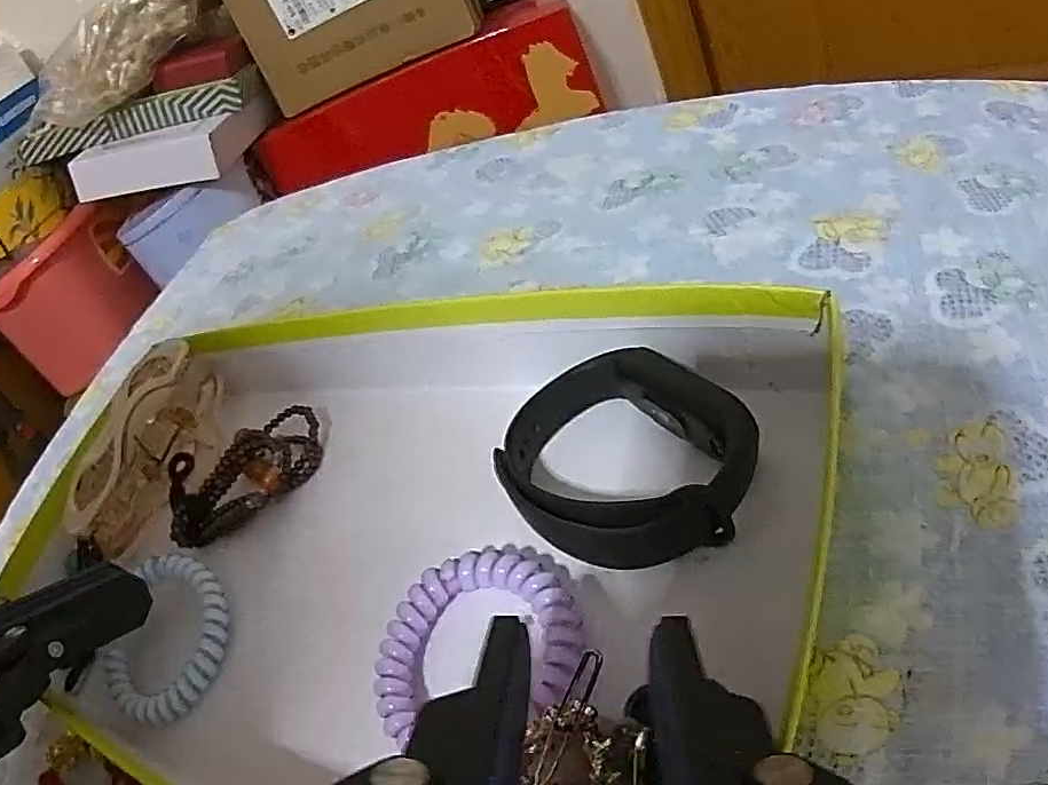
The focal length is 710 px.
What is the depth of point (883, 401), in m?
0.170
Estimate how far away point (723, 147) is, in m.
0.278
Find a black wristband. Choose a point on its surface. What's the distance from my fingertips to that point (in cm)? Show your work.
Where the fingertips would meet: pixel (587, 658), depth ≈ 12.9 cm
Black wristband: pixel (617, 534), depth ≈ 15.1 cm
Ahead = object depth - fingertip depth = 15.1 - 12.9 = 2.2 cm
Right of the fingertips ≈ 0.7 cm
Down from the fingertips ≈ -2.1 cm
Total distance = sqrt(ahead^2 + right^2 + down^2) = sqrt(2.2^2 + 0.7^2 + (-2.1)^2) = 3.1 cm
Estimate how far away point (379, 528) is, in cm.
19.5
